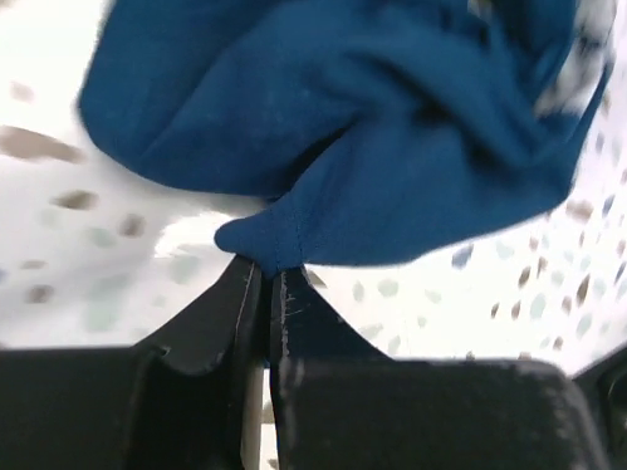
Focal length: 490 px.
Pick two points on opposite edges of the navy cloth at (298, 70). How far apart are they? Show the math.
Actual span ≈ 22.0 cm
Edges: (89, 70), (558, 70)
Span in pixels = 558 - 89 = 469 px
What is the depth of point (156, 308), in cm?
21.5
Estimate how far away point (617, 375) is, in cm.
37.4
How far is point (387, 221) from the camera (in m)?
0.22
